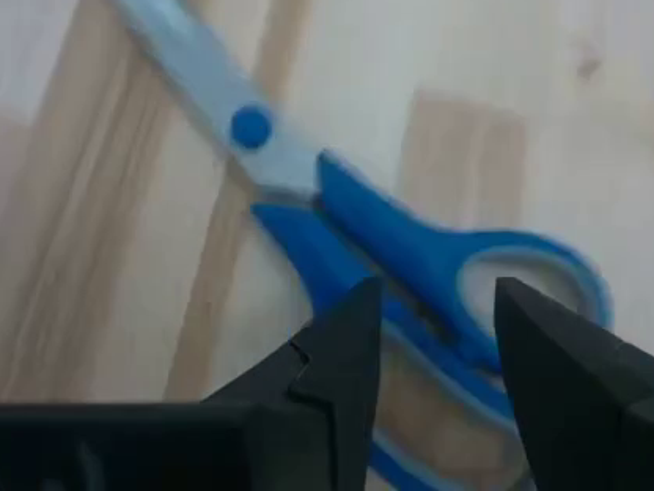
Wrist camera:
how far left right up down to get on the scissors
No need to be exact. -> 1 in left, 0 in up
Tell me how much farther the gripper must advance to line up with the scissors. No need to be exact. -> ~1 in
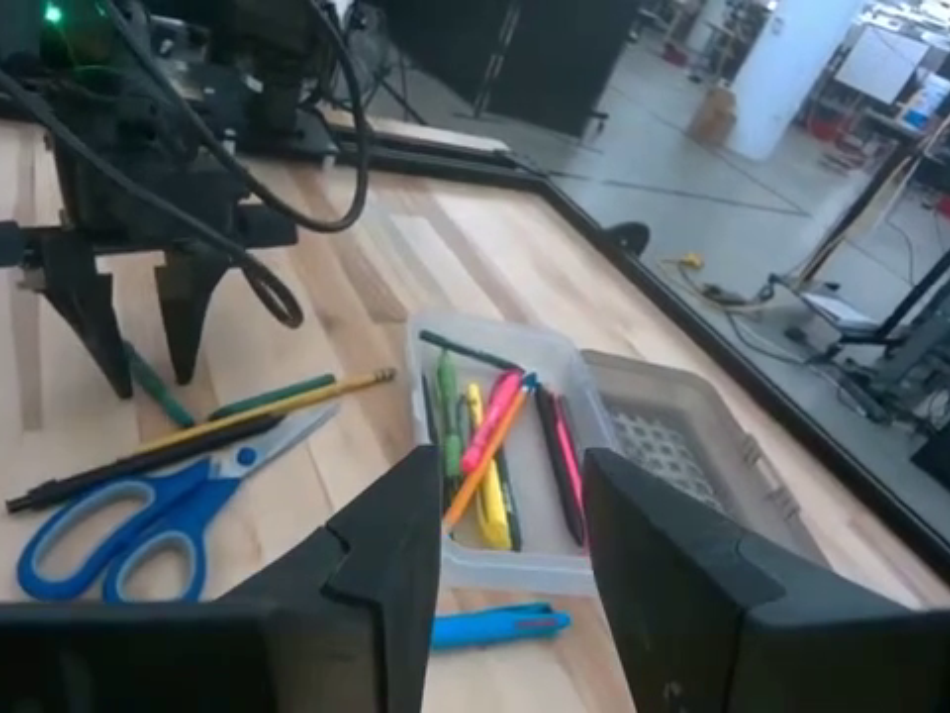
how far left right up down to get on the blue pen
No need to be exact. -> 1 in right, 7 in down
Tell me how much farther the gripper must advance to line up with the blue pen. No need to be exact. -> ~6 in
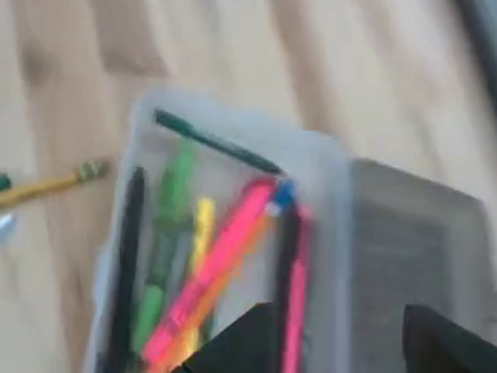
how far left right up down to get on the black pen at <118, 329>
No need to be exact. -> 4 in left, 3 in down
Tell me how much farther the gripper must advance to line up with the black pen at <118, 329>. No need to be exact. -> ~5 in
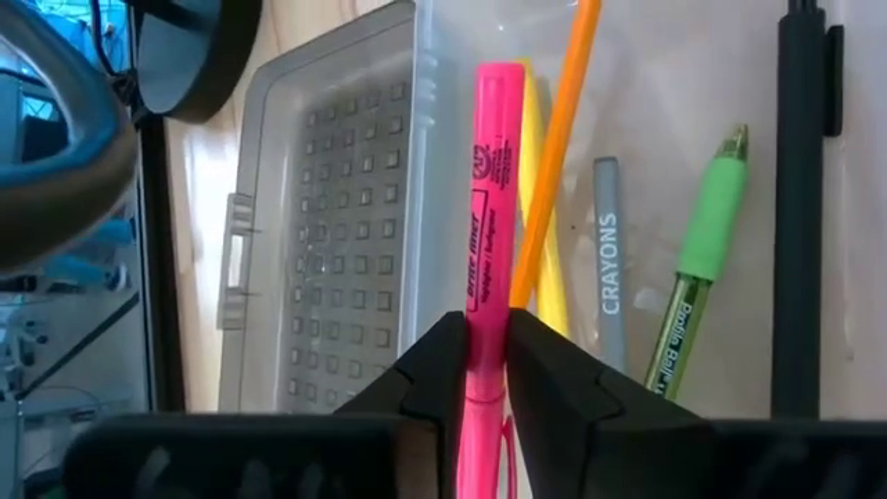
how far left right up down to get on the black pen
No need to be exact. -> 3 in right, 3 in up
